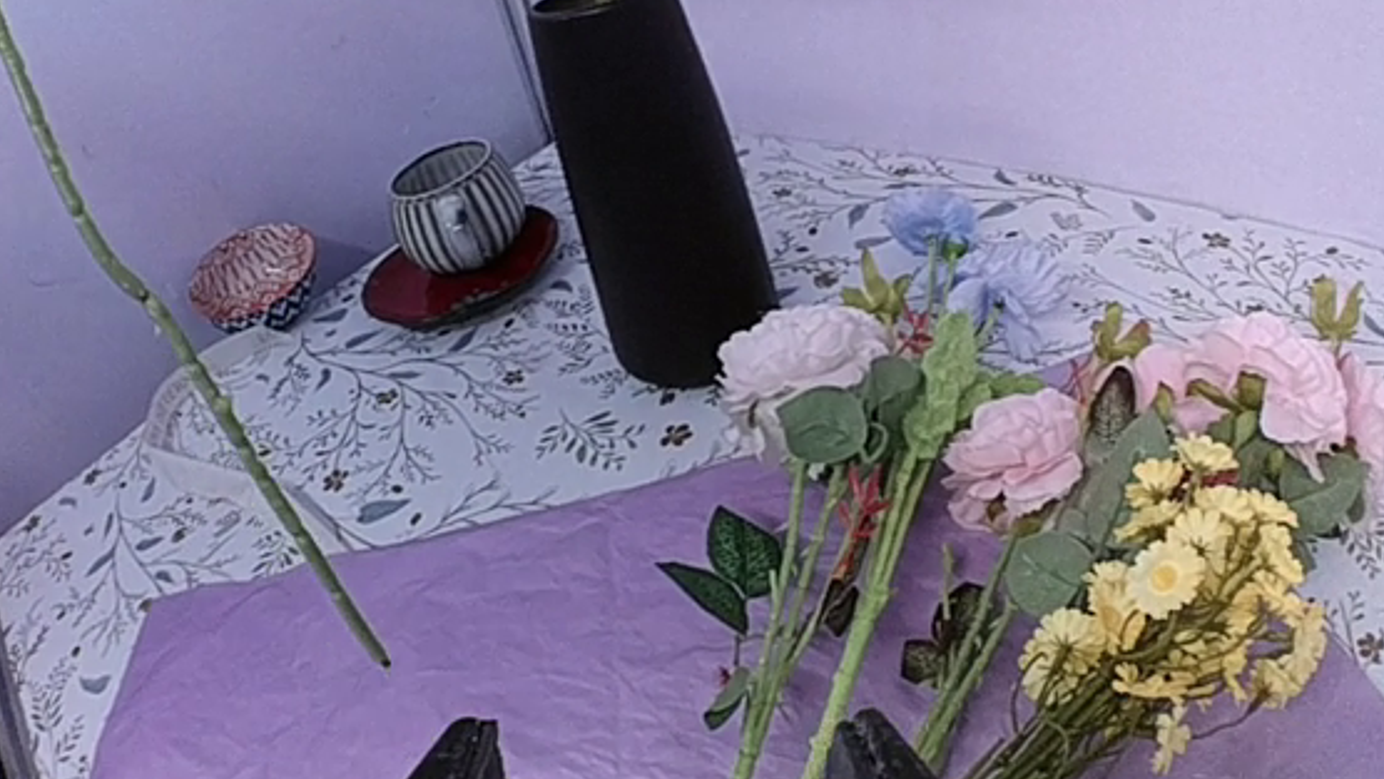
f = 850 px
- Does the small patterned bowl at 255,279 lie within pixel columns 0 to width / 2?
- Yes
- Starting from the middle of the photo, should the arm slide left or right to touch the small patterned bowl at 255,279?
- Left
